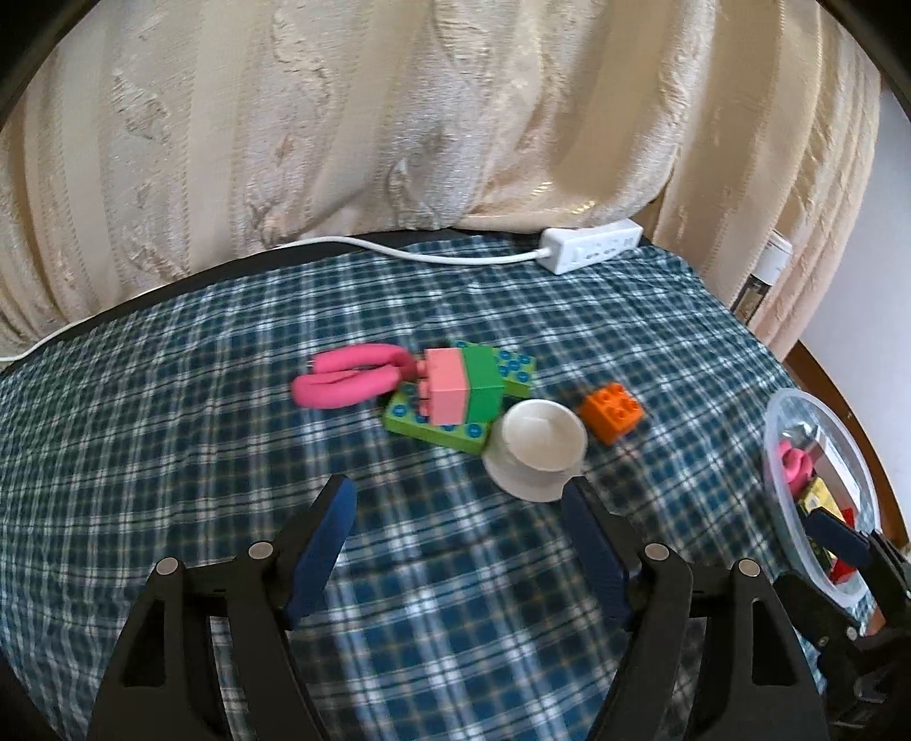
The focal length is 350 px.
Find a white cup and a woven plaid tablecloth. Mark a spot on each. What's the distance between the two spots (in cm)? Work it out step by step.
White cup: pixel (538, 448), depth ≈ 18.7 cm
Woven plaid tablecloth: pixel (170, 433), depth ≈ 18.8 cm
Gap across the image ≈ 25.0 cm
Depth gap = 18.8 − 18.7 = 0.1 cm
Total distance = √(gap across the image² + depth gap²) = √(25.0² + 0.1²) = 25.0 cm
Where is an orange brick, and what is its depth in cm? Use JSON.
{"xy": [612, 412], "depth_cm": 21.0}
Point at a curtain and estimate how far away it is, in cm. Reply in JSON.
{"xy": [342, 126], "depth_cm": 24.8}
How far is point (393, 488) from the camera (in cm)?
18.8
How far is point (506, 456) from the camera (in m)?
0.188
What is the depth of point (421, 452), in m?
0.205
